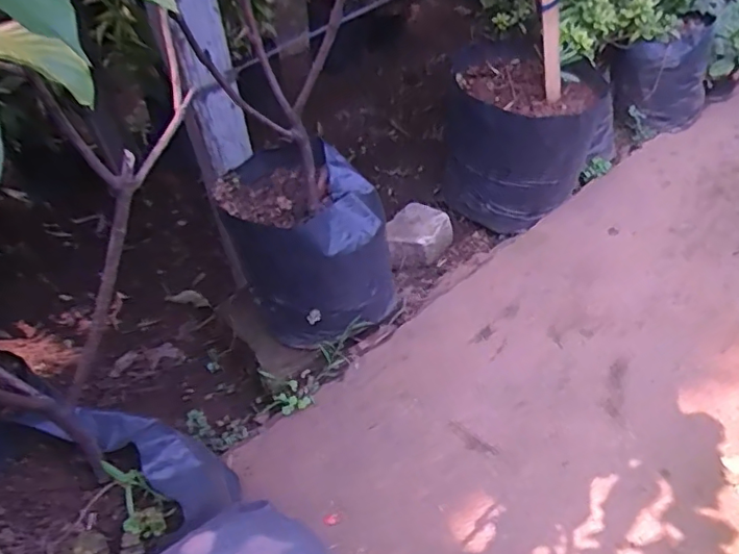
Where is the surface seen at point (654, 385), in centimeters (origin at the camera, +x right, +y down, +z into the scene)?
(39.5, 15.1, 83.6)

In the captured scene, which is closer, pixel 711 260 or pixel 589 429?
pixel 589 429

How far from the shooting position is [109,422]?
0.584m

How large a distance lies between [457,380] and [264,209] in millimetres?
367

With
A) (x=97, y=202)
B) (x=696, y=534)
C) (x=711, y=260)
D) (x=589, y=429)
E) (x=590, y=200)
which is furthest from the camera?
(x=97, y=202)

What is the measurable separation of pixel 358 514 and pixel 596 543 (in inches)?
11.03

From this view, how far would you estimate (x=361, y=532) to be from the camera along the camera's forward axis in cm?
72.2

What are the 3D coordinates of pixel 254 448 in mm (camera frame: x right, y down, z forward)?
(-154, 230, 809)

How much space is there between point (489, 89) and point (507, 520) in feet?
2.237

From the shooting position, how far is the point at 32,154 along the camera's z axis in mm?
1232

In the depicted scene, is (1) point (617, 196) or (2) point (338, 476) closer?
(2) point (338, 476)

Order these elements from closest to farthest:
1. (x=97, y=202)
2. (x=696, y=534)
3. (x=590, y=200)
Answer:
(x=696, y=534) → (x=590, y=200) → (x=97, y=202)

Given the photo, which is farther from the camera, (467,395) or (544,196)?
(544,196)

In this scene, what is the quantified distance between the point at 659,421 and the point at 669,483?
0.089 meters

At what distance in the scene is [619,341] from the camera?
894 millimetres

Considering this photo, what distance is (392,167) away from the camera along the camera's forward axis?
1.339 meters

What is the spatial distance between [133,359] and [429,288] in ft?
1.646

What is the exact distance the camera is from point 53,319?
1059mm

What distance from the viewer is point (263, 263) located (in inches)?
31.18

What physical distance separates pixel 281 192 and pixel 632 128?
2.506 feet

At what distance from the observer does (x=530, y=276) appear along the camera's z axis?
3.202 ft

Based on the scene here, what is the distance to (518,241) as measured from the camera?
1036mm

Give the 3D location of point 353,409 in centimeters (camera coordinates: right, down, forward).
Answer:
(-2.2, 18.3, 82.7)
